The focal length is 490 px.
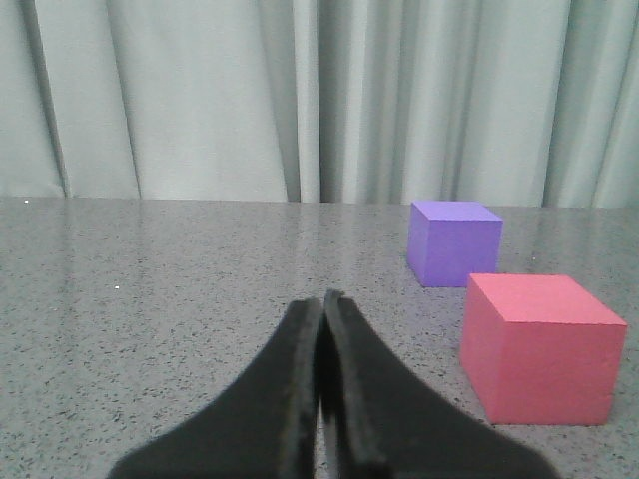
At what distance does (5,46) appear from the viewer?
1.938ft

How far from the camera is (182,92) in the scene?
625 millimetres

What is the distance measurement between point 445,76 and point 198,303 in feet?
1.43

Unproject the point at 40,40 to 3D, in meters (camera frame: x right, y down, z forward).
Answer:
(-0.345, -0.218, 0.608)

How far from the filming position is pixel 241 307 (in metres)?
0.37

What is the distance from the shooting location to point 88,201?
646 mm

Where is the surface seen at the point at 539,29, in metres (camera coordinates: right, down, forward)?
(0.270, -0.232, 0.609)

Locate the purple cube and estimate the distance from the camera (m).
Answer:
(453,241), 0.401 m

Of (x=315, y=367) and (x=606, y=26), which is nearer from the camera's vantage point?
(x=315, y=367)

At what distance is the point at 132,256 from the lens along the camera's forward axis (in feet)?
1.51

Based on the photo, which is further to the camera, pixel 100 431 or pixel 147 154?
pixel 147 154

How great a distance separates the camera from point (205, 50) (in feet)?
2.00

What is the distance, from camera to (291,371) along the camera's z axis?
0.08 metres

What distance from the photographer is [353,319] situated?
0.11 m

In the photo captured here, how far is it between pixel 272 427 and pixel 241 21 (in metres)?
0.60

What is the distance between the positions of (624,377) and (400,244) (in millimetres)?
247

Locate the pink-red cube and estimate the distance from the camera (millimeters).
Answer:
(540,346), 240 millimeters

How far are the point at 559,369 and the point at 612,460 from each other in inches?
1.77

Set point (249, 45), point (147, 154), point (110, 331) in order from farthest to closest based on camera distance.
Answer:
point (147, 154), point (249, 45), point (110, 331)
